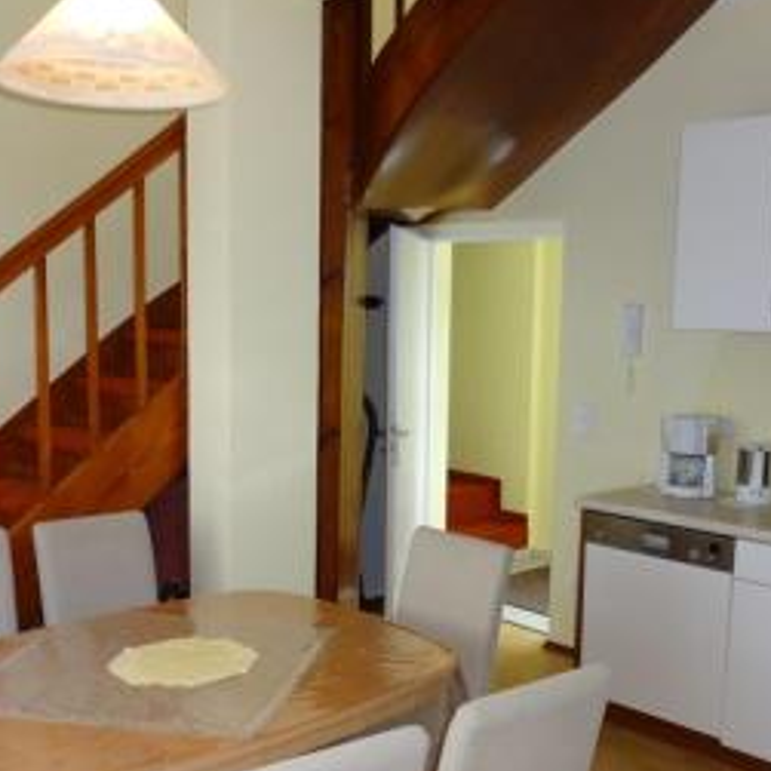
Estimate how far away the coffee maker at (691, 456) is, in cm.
392.8
